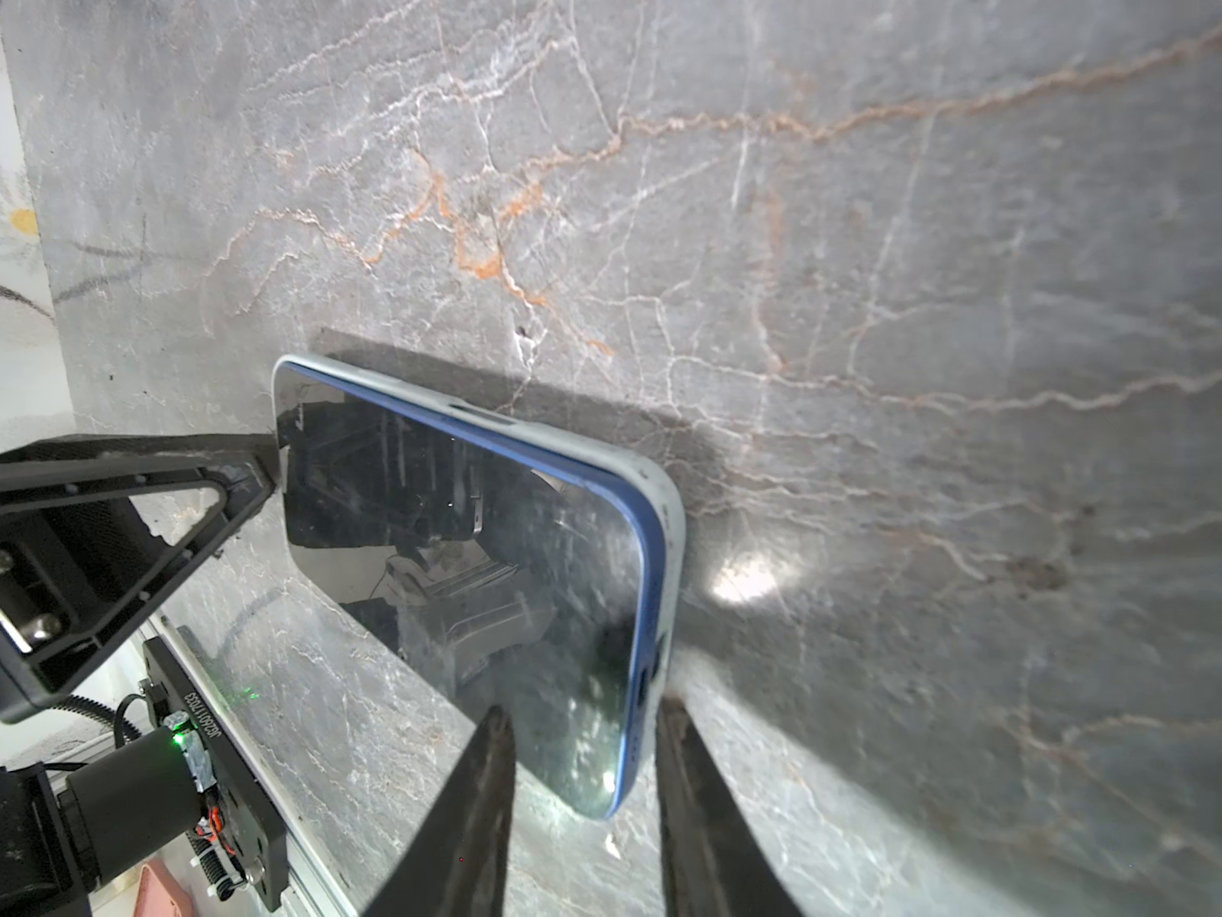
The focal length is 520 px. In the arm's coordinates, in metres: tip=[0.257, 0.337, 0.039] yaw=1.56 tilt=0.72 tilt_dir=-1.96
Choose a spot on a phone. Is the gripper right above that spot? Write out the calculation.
Phone: pixel (488, 533)
Spot straight below the gripper: (607, 704)
Error right in the image ≈ -0.031 m
Error up in the image ≈ 0.027 m
Image right, in the arm's axes = (cos(yaw), sin(yaw)) = (cos(1.56), sin(1.56)) = (0.011, 1.000)
Image up, in the arm's axes = (-sin(yaw), cos(yaw)) = (-1.000, 0.011)
Move = error right × image right + error up × image up = -0.031 × (0.011, 1.000) + 0.027 × (-1.000, 0.011) = (-0.027, -0.031) m
Target = tip + move = (0.257, 0.337) + (-0.027, -0.031) = (0.230, 0.306) m
Distance to move = √((-0.027)² + (-0.031)²) = 0.041 m
Lined up (within 0.02 m)? 0.041 ≥ 0.02, so no
